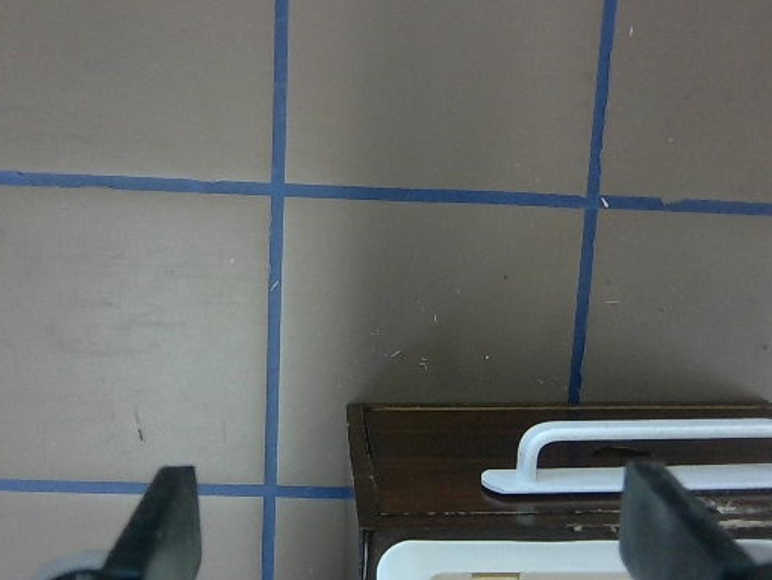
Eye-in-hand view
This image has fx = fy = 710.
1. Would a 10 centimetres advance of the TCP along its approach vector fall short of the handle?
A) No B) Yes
B
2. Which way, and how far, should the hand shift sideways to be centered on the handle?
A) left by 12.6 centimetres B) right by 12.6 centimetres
B
